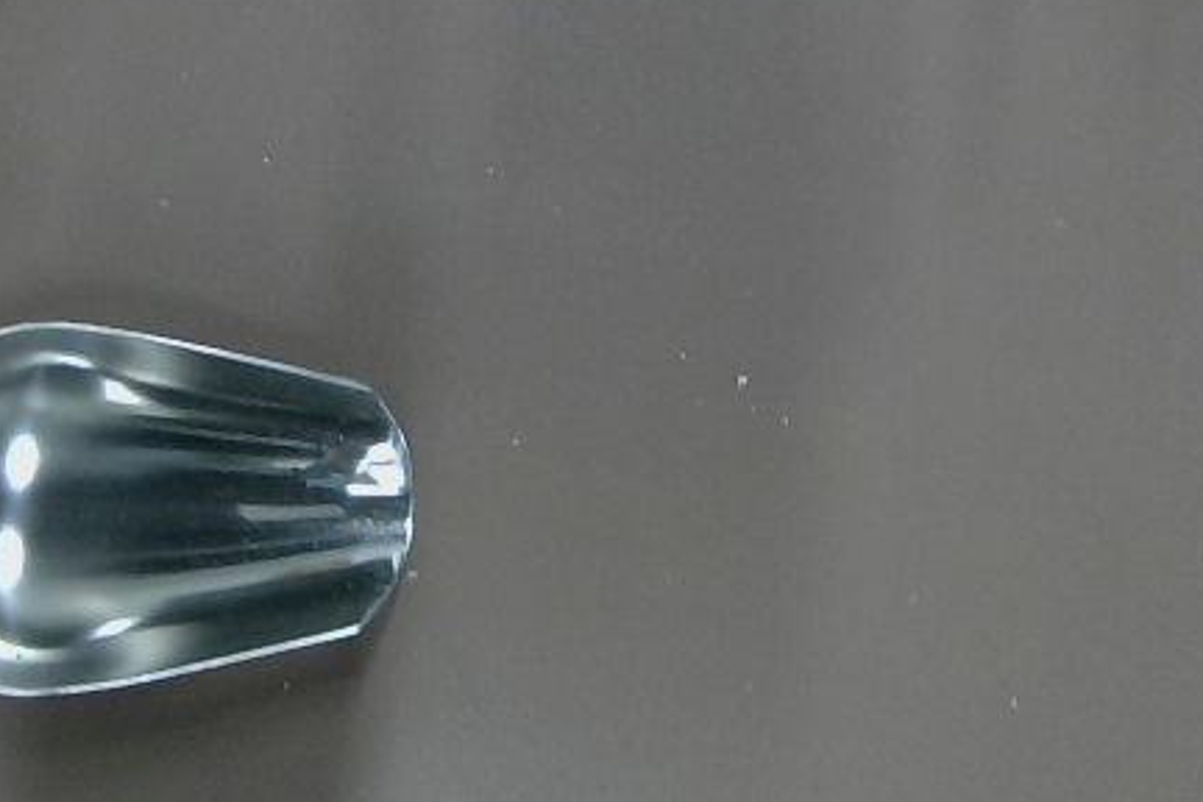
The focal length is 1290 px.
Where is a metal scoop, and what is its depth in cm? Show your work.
Location: (82, 508)
Opposite edges: (13, 327), (13, 694)
Size in pixels = 694 - 327 = 367 px
True size ≈ 9.9 cm
Depth = focal length * true size / size in pixels = 1290 * 9.9 / 367 = 34.8 cm
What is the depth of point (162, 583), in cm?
36.0
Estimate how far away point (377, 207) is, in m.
0.399
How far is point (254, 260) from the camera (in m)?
0.397
